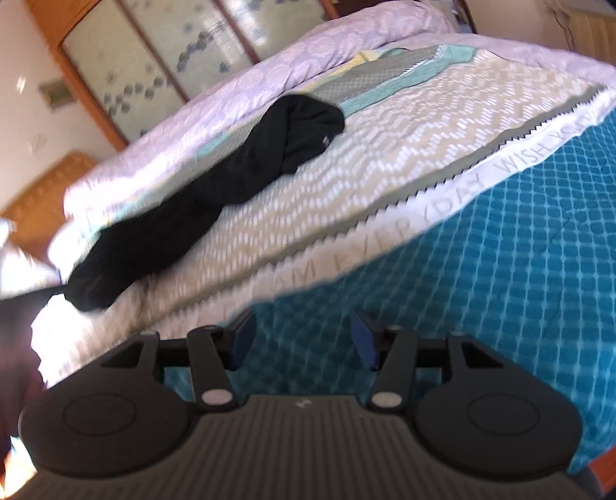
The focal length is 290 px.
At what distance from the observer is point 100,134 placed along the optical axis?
183.9cm

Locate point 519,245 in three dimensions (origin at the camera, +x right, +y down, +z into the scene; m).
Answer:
(0.132, -0.006, 0.147)

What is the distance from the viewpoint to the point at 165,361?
0.272ft

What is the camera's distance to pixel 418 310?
0.159 metres

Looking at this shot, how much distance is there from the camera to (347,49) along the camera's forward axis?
813mm

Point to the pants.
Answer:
(216,180)

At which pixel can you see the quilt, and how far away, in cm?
[500,269], 14.5 cm

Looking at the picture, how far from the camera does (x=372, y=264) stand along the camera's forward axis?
20.3 cm

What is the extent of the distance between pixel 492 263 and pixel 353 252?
10.5 cm

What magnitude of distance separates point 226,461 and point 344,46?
109.7cm

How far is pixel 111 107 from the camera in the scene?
5.630 ft

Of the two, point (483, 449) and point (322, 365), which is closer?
point (483, 449)

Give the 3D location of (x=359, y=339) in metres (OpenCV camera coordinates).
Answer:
(0.019, 0.034, 0.111)

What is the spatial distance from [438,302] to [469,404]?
11.1 centimetres

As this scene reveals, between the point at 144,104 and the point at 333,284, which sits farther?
the point at 144,104

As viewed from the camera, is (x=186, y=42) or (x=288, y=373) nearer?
(x=288, y=373)

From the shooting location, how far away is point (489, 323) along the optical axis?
13.0 centimetres

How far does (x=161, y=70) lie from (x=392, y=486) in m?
2.468

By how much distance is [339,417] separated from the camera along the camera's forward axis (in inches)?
2.07
